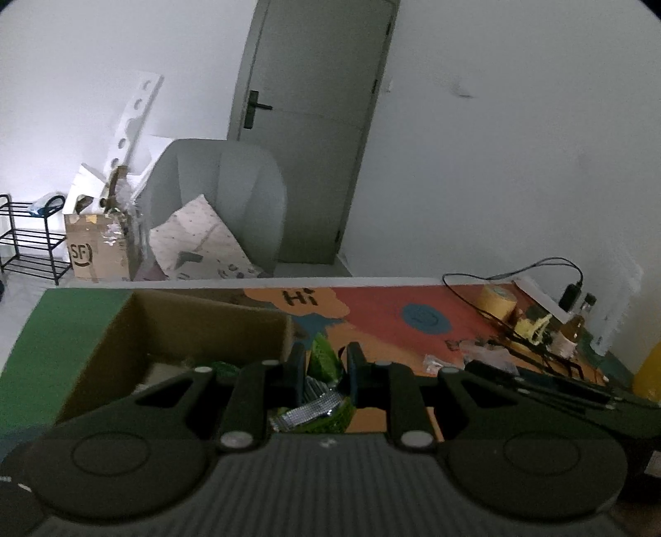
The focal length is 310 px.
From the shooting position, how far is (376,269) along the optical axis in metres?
1.789

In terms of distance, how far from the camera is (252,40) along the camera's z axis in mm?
1342

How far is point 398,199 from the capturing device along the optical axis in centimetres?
159.1

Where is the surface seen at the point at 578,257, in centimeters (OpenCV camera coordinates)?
(75.1, -5.5, 69.2)

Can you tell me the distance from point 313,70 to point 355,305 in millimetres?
1669

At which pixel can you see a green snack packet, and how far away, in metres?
[324,359], 0.137 metres

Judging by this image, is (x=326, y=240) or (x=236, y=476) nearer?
(x=236, y=476)

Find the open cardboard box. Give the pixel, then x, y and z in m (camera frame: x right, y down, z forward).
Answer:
[198,326], at (-0.121, 0.048, 0.271)

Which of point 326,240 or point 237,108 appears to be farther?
point 326,240

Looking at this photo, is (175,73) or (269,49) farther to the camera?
(269,49)

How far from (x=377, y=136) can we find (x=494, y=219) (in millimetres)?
1061

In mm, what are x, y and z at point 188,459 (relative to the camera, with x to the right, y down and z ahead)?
(-28, 37, 49)

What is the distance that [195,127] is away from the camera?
4.959ft

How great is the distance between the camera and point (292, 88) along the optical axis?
5.191 ft

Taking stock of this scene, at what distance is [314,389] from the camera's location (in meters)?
0.122

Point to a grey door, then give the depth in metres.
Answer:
(314, 124), 1.749 metres

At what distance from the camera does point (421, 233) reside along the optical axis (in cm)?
142.1

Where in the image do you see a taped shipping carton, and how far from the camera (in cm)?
[99, 248], 133.7 cm

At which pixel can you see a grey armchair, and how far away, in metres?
(223, 198), 0.979 metres

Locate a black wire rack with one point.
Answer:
(29,244)

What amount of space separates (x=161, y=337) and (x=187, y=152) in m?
0.837

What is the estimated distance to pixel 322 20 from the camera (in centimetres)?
138.8

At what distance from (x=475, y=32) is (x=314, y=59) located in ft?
3.187
